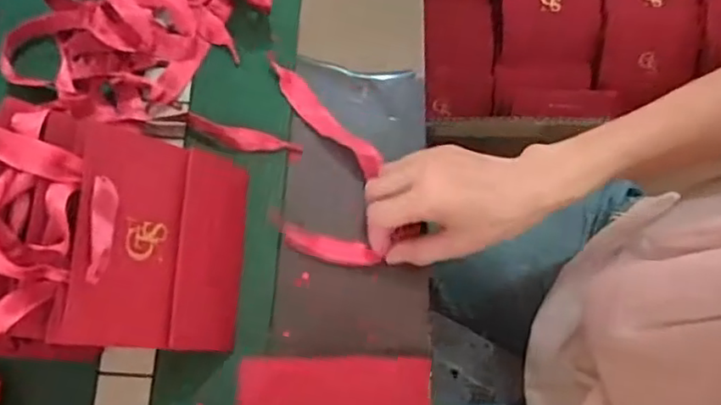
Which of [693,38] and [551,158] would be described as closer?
[551,158]

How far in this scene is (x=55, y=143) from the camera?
385 millimetres

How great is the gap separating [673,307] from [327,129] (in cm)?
27.9

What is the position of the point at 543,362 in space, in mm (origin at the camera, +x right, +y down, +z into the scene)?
(146, 128, 507)

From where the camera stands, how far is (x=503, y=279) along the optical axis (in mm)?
592

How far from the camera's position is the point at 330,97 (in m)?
0.515

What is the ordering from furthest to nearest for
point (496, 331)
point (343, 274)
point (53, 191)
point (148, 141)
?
1. point (496, 331)
2. point (343, 274)
3. point (148, 141)
4. point (53, 191)

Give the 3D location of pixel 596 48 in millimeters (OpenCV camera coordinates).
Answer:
(330, -215, 883)

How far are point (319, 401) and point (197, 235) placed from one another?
14.7cm

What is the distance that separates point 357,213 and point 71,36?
0.267 meters

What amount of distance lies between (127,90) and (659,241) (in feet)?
1.347

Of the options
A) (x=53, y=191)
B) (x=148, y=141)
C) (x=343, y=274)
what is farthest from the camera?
(x=343, y=274)

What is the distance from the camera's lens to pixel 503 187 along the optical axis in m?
0.444

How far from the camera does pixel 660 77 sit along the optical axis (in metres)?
0.882

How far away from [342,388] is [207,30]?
0.305 metres

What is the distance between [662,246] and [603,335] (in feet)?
0.215

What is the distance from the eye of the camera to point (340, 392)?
45.7 cm

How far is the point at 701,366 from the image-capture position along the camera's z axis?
326mm

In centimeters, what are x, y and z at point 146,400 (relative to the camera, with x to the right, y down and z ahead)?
(-15.6, 14.5, 46.2)

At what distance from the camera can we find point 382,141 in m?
0.500

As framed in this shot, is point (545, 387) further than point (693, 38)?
No

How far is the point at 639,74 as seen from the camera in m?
0.886

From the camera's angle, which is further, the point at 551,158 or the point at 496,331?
the point at 496,331
